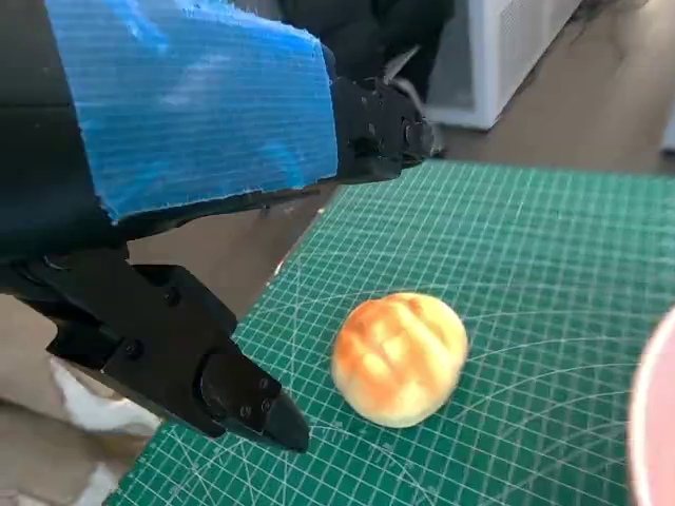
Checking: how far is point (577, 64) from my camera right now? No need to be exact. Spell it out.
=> one hundred fifty-four centimetres
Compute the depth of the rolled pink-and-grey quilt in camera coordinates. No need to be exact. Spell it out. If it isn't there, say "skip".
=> skip
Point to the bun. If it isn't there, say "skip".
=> (402, 357)
